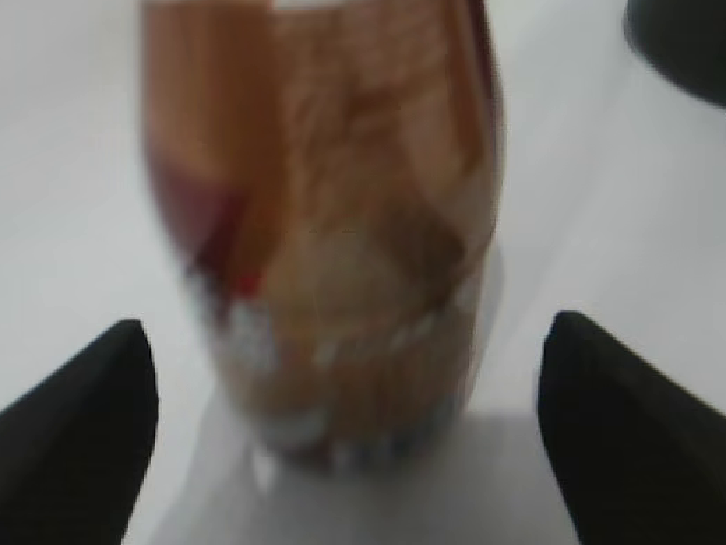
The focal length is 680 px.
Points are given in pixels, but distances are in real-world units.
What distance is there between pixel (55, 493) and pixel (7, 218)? approx. 19.4 centimeters
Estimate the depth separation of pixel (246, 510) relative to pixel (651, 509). approx. 9.1 centimeters
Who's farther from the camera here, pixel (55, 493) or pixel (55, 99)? pixel (55, 99)
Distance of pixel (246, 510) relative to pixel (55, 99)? approx. 20.0 centimeters
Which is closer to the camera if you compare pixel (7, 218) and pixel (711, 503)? pixel (711, 503)
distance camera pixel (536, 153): approx. 24.5 centimeters
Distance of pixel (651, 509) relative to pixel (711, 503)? approx. 1.5 centimeters
